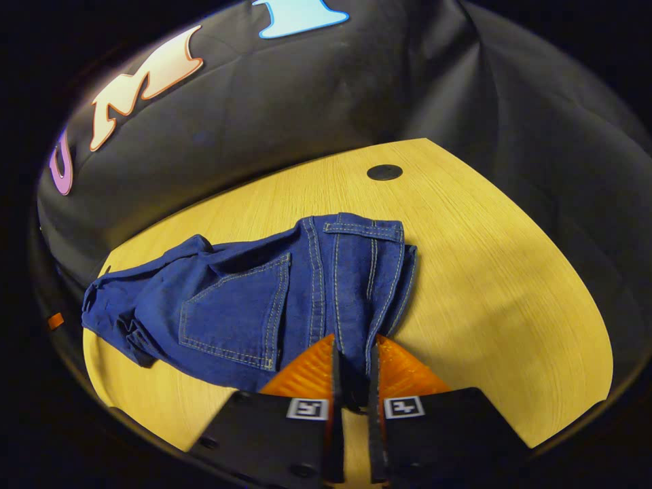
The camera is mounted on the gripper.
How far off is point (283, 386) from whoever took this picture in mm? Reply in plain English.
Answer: Point (283, 386) sits 78 millimeters from the camera.
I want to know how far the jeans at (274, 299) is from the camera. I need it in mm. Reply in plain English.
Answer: The camera is separated from the jeans at (274, 299) by 180 millimeters.
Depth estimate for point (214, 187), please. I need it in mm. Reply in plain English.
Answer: Relative to the camera, point (214, 187) sits at a depth of 419 millimeters.
